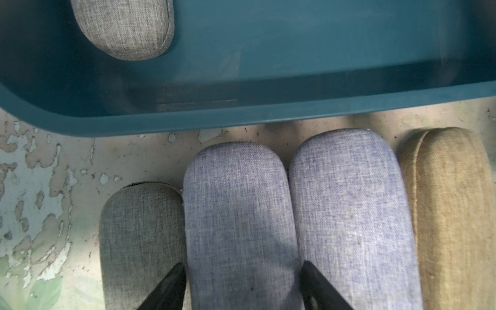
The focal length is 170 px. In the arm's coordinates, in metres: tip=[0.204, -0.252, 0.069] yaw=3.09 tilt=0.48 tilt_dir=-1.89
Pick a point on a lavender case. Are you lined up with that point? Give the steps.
Lavender case: at (239, 215)
Spot straight below the gripper: (243, 262)
Offset right in the image ≈ -0.003 m
Offset up in the image ≈ 0.025 m
Image right, in the arm's axes = (cos(yaw), sin(yaw)) = (cos(3.09), sin(3.09)) = (-0.999, 0.052)
Image up, in the arm's axes = (-sin(yaw), cos(yaw)) = (-0.052, -0.999)
Move = offset right × image right + offset up × image up = -0.003 × (-0.999, 0.052) + 0.025 × (-0.052, -0.999) = (0.002, -0.025) m
Target = tip + move = (0.204, -0.252) + (0.002, -0.025) = (0.206, -0.277) m
Distance to move = √(0.002² + (-0.025)²) = 0.025 m
Lined up (within 0.02 m)? 0.025 ≥ 0.02, so no
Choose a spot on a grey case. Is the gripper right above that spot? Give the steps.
Grey case: at (142, 227)
Spot straight below the gripper: (243, 262)
Offset right in the image ≈ -0.064 m
Offset up in the image ≈ 0.011 m
Image right, in the arm's axes = (cos(yaw), sin(yaw)) = (cos(3.09), sin(3.09)) = (-0.999, 0.052)
Image up, in the arm's axes = (-sin(yaw), cos(yaw)) = (-0.052, -0.999)
Move = offset right × image right + offset up × image up = -0.064 × (-0.999, 0.052) + 0.011 × (-0.052, -0.999) = (0.063, -0.014) m
Target = tip + move = (0.204, -0.252) + (0.063, -0.014) = (0.267, -0.266) m
Distance to move = √(0.063² + (-0.014)²) = 0.065 m
Lined up (within 0.02 m)? 0.065 ≥ 0.02, so no
